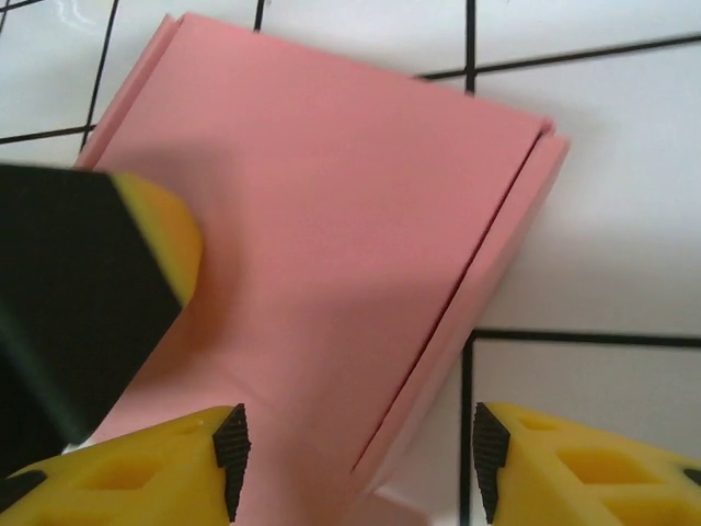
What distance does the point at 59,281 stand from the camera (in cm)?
8.6

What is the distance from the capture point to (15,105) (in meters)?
0.257

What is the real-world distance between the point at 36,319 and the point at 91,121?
0.192 metres

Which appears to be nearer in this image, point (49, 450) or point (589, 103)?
point (49, 450)

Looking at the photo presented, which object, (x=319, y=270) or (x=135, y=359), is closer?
(x=135, y=359)

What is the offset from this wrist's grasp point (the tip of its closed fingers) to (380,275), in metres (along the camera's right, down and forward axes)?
(0.006, -0.032, 0.028)

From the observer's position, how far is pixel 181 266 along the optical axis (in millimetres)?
109

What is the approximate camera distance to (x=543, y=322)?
0.451ft

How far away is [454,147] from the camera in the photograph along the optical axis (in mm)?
122

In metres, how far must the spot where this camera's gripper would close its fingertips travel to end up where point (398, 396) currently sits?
0.023

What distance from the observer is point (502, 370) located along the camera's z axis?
0.138 m

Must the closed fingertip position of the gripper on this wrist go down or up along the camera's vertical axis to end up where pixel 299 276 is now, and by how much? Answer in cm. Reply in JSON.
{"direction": "up", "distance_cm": 3.2}

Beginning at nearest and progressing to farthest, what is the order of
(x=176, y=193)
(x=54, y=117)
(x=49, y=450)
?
(x=49, y=450) → (x=176, y=193) → (x=54, y=117)

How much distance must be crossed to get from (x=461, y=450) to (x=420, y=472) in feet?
0.050

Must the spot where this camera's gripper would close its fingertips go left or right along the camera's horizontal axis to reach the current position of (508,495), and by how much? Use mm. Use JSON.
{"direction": "right", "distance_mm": 25}

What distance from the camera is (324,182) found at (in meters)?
0.132

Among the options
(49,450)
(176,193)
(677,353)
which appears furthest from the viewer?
(176,193)

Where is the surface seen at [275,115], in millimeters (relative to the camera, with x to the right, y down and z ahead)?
(-25, -50, 142)

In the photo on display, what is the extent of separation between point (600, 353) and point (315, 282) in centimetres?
8.9

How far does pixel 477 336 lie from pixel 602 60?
0.349ft

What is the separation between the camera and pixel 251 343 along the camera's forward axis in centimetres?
12.9

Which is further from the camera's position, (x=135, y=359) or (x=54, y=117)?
(x=54, y=117)

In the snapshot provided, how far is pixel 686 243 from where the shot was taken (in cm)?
13.0

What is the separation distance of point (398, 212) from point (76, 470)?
0.093 metres

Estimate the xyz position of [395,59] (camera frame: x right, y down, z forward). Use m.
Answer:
(0.019, -0.086, 0.178)

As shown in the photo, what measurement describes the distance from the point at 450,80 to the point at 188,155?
0.103m

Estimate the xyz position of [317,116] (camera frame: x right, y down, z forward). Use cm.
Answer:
(-1.0, -4.8, 13.7)
